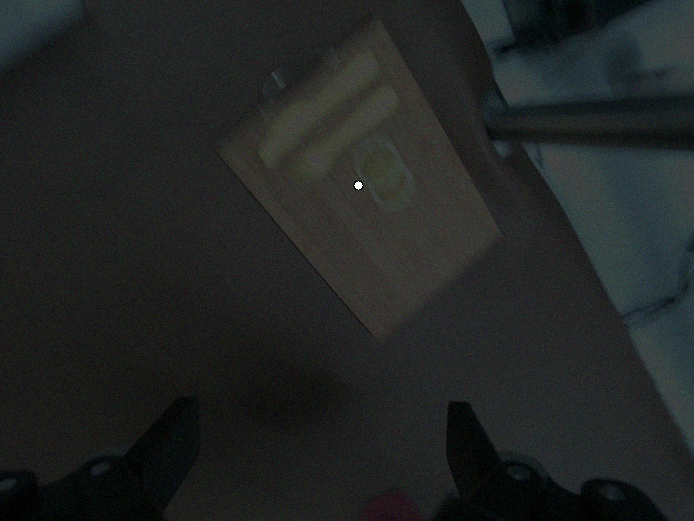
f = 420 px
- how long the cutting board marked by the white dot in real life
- 13.4 in
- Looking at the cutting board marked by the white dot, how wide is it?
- 9.5 in
